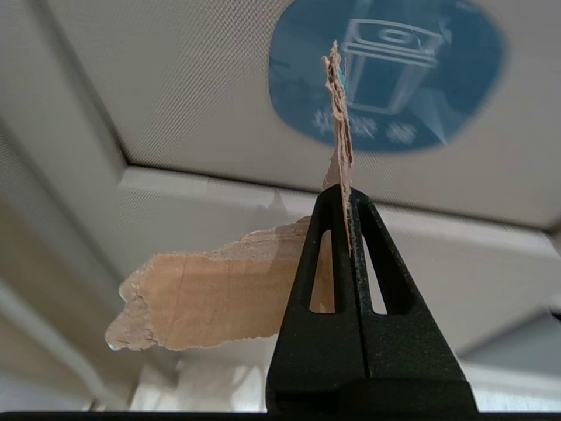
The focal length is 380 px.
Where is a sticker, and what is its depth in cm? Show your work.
Pixel: (419, 45)
Edge pixels: (269, 76), (497, 76)
Size in the image = 497 - 269 = 228 px
True size ≈ 9.4 cm
Depth = focal length × true size / size in the image = 380 × 9.4 / 228 = 15.7 cm
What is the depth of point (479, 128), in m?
0.184
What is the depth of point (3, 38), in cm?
15.1
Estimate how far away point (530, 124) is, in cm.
17.8
